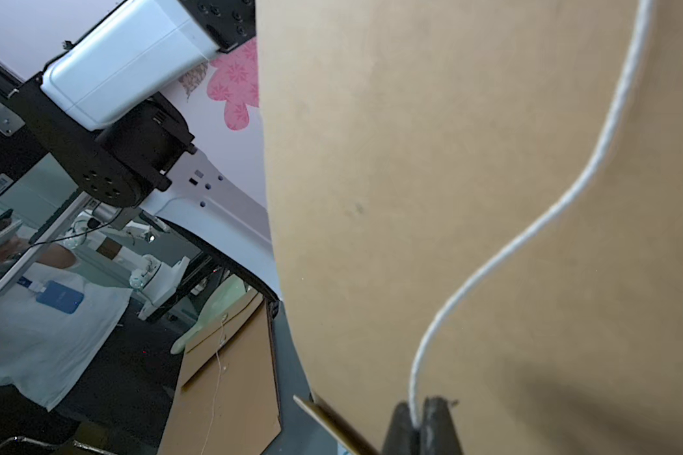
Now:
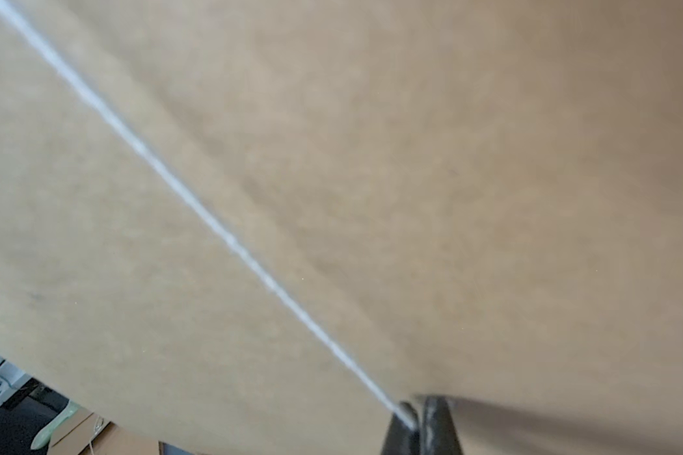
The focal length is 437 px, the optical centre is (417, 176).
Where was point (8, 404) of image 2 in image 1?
[151, 319]
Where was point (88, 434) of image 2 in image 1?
[214, 346]
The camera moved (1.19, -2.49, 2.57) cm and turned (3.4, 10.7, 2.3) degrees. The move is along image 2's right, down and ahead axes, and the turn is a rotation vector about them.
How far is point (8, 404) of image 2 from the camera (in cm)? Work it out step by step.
Match in image 1: (151, 319)
Lens distortion: small, but non-square pixels can throw off triangulation
Depth ≈ 110.6 cm
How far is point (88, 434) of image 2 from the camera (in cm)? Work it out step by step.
Match in image 1: (214, 346)
Lens distortion: small, but non-square pixels can throw off triangulation
Depth ≈ 74.4 cm
